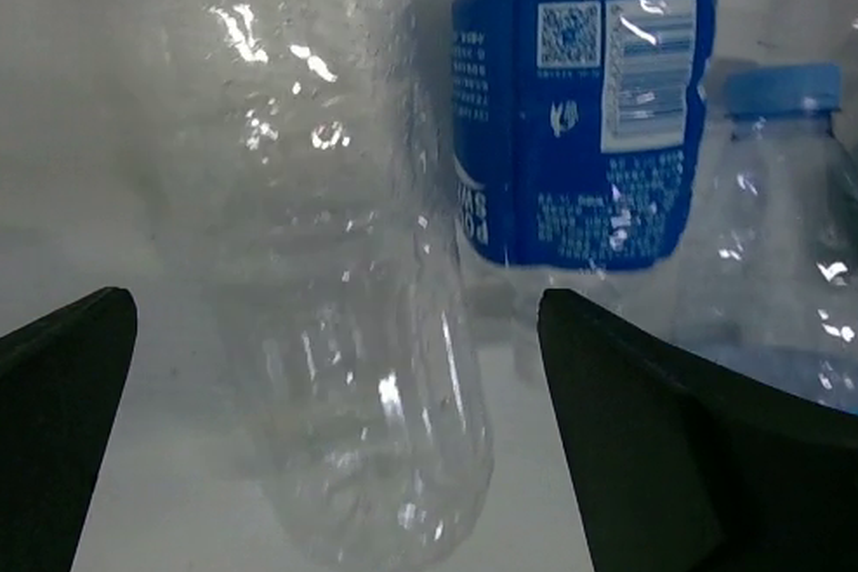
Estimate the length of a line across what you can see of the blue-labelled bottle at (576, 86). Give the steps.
Actual size ≈ 5.6 cm
Edge pixels: (454, 86), (699, 86)
Size in pixels = 699 - 454 = 245 px
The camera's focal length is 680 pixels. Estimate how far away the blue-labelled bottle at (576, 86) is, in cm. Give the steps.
Distance = focal length · actual size / size in pixels = 680 · 5.6 / 245 = 15.5 cm
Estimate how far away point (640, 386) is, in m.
0.10
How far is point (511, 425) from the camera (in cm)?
23.4
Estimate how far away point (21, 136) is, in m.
0.17
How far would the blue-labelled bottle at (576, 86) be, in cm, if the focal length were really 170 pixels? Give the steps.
Distance = focal length · actual size / size in pixels = 170 · 5.6 / 245 = 3.9 cm
